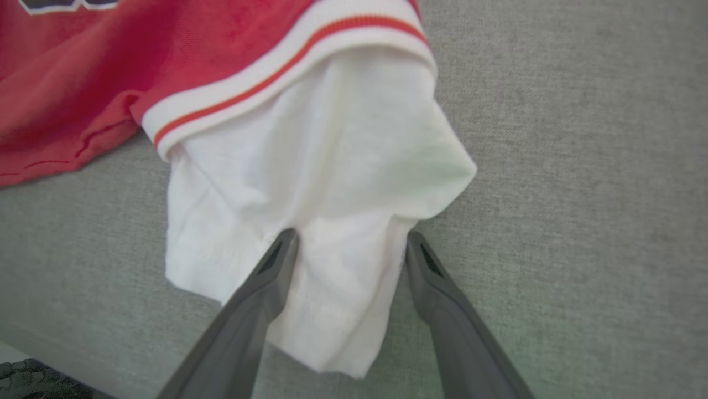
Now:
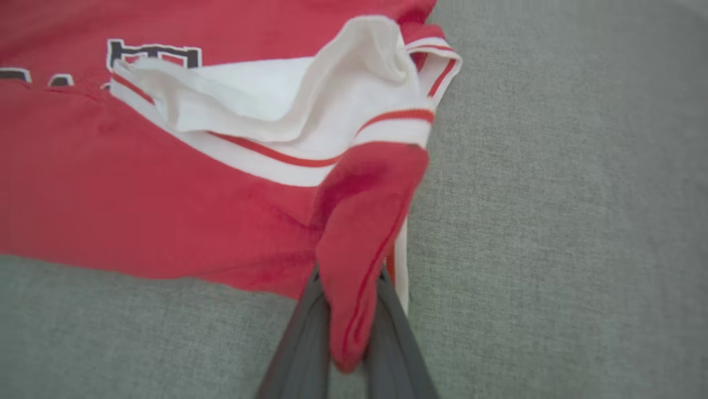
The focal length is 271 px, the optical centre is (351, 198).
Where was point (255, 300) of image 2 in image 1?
[457, 45]
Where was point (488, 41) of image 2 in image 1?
out of view
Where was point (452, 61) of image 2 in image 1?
out of view
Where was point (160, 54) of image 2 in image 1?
out of view
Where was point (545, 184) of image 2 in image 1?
out of view
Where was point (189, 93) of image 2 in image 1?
out of view
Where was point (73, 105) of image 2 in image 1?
out of view
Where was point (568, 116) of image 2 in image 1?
out of view
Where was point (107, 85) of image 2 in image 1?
out of view
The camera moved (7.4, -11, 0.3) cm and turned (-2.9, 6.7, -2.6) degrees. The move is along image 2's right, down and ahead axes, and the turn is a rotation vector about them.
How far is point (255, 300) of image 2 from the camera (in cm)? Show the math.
Same point in image 1: (457, 45)
Lens distortion: small
Corrected for the turn = (457, 45) rotated by (2.9, -6.7, 2.6) degrees = (431, 37)
Parallax in y = 37 - 300 = -263 px
Pixels from centre = 37 - 198 = -161 px
Depth = (focal length * move down - pixels from centre * move ahead) / parallax = (271 * (-11) - (-161) * 0.3) / (-263) = (-2981 - (-48.3)) / (-263) = -2932.7 / (-263) = 11.2 cm
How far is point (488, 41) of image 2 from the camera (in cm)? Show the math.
Same point in image 1: out of view, so can't triangulate
Estimated depth ~ 17.3 cm
